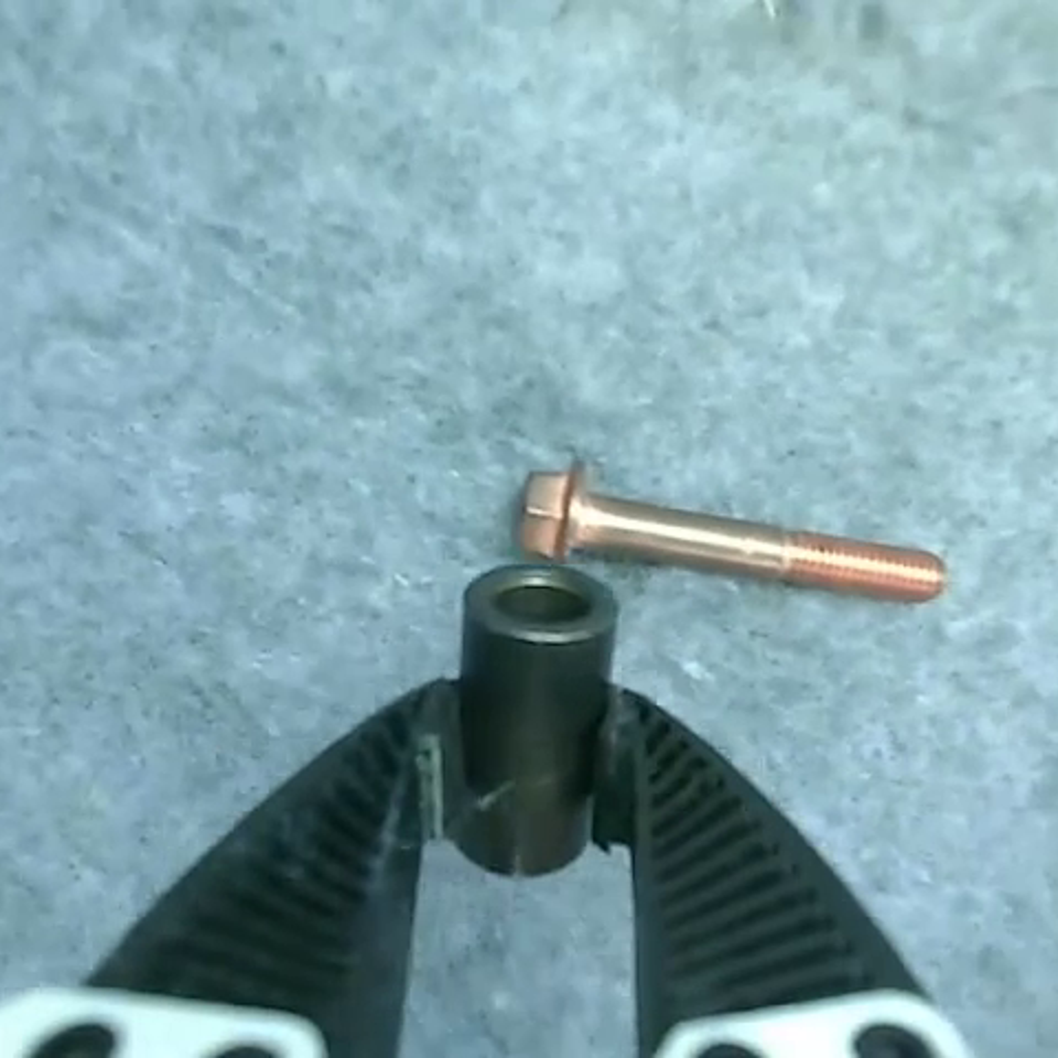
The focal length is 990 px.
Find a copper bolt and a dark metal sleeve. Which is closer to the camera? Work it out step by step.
Copper bolt: pixel (567, 519), depth ~ 16.5 cm
Dark metal sleeve: pixel (523, 715), depth ~ 10.8 cm
Compare the depths: 10.8 < 16.5
Closer: dark metal sleeve
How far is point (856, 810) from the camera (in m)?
0.20
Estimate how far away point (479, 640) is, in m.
0.11
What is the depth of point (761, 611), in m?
0.18
